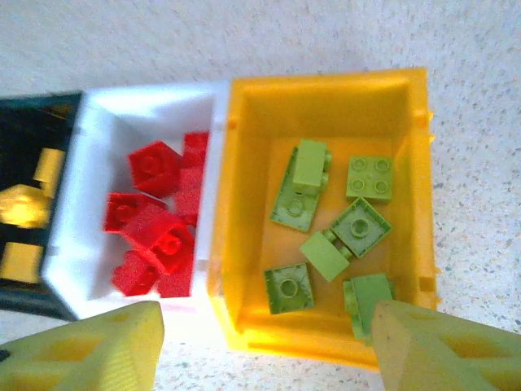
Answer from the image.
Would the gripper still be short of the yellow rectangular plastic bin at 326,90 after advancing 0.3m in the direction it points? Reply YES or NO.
NO
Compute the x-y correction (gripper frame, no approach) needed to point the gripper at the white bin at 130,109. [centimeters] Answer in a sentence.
Aligning the claw with the white bin at 130,109 in the gripper's frame takes 10.5cm to the left and 2.5cm up.
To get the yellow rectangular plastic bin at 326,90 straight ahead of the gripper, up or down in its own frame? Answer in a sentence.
In the gripper's own frame, the vertical direction toward the yellow rectangular plastic bin at 326,90 is up.
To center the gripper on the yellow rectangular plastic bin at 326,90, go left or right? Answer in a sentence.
To reach the yellow rectangular plastic bin at 326,90, the hand has to go right.
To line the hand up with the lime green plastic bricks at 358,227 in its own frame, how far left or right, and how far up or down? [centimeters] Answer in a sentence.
The sideways and vertical offset from the gripper's axis to the lime green plastic bricks at 358,227 is 6.7cm to the right and 4.7cm down.
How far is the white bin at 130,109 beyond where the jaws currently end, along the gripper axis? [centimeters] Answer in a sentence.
For the fingertips to be even with the white bin at 130,109, the arm must advance 18.6cm.
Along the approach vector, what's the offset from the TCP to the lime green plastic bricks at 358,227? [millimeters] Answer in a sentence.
The gripper's remaining advance to be level with the lime green plastic bricks at 358,227 is 127mm.
